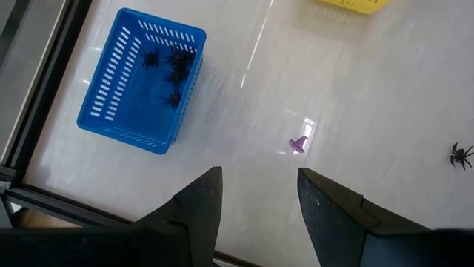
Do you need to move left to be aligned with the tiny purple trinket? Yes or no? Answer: No.
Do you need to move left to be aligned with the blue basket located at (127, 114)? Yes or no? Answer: Yes.
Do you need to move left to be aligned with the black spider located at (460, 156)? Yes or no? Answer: No.
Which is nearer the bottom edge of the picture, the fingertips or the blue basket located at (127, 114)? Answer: The fingertips.
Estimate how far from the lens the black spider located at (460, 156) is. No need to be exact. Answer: Roughly 308 millimeters.
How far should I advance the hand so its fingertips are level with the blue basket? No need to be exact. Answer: Roughly 221 millimeters.
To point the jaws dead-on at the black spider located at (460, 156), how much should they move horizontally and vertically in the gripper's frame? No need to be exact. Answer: Right: 276 millimeters; down: 74 millimeters.
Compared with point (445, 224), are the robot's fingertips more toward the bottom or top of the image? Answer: Top.
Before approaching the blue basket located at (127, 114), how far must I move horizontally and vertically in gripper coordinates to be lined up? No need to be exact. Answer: Left: 164 millimeters; down: 29 millimeters.
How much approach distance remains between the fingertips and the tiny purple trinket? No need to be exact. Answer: Roughly 200 millimeters.
